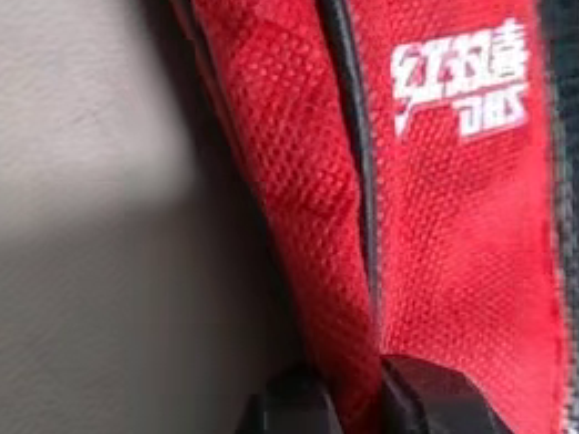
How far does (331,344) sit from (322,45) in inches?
1.16

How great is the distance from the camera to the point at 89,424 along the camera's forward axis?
8.5 cm

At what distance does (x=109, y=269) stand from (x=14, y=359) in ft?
0.046

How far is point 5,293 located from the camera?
0.079 metres

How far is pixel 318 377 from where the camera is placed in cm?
8.3

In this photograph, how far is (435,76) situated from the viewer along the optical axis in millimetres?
128

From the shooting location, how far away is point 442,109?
12.8 cm

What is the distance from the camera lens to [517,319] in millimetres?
143

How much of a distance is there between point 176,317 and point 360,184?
0.082 feet

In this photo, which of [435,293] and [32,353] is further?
[435,293]

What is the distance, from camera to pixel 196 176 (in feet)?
0.322

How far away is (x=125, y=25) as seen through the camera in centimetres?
9.0

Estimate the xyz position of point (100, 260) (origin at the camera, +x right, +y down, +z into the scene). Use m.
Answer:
(-0.019, 0.004, 0.087)

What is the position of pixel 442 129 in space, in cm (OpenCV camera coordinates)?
(2.2, -1.2, 12.7)

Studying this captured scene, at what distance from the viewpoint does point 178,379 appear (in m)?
0.095

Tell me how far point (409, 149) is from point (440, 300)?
0.86 inches

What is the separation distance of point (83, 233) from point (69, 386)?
0.049ft

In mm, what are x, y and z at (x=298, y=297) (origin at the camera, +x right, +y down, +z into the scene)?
(1, 8, 91)

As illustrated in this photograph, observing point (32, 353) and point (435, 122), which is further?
point (435, 122)
